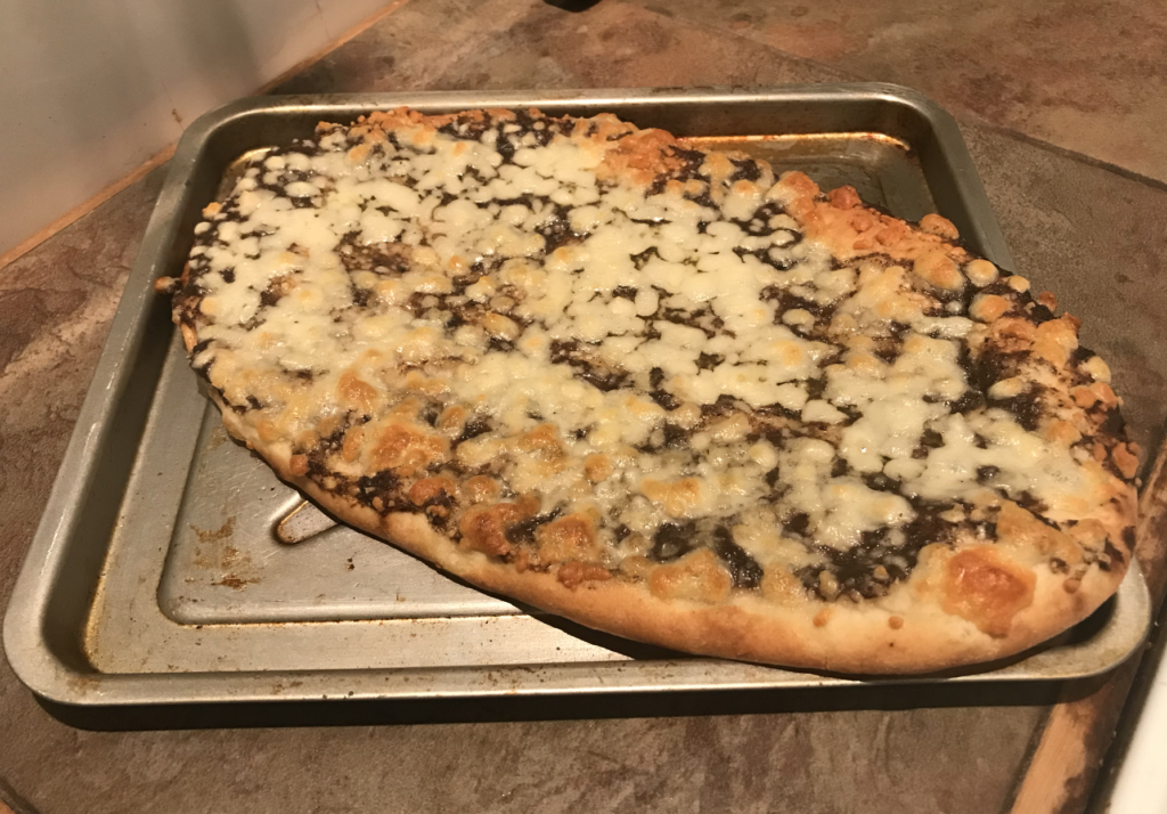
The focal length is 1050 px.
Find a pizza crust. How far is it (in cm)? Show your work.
Location: (720, 574)
Edge pixels: (209, 391), (1133, 496)
Apparent span = sqrt((1133 - 209)^2 + (496 - 391)^2) = 930 px
Actual span ≈ 32.2 cm
Distance = focal length * actual span / apparent span = 1050 * 32.2 / 930 = 36.4 cm
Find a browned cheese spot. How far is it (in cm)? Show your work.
Location: (986, 589)
Edge pixels: (946, 568), (1023, 609)
Apparent span = sqrt((1023 - 946)^2 + (609 - 568)^2) = 87 px
Actual span ≈ 2.8 cm
Distance = focal length * actual span / apparent span = 1050 * 2.8 / 87 = 33.8 cm
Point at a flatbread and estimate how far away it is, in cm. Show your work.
Location: (663, 389)
Edge pixels: (194, 249), (1132, 529)
Apparent span = sqrt((1132 - 194)^2 + (529 - 249)^2) = 979 px
Actual span ≈ 36.6 cm
Distance = focal length * actual span / apparent span = 1050 * 36.6 / 979 = 39.3 cm
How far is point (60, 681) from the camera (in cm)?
36.0
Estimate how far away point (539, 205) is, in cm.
45.7
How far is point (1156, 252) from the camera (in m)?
0.509
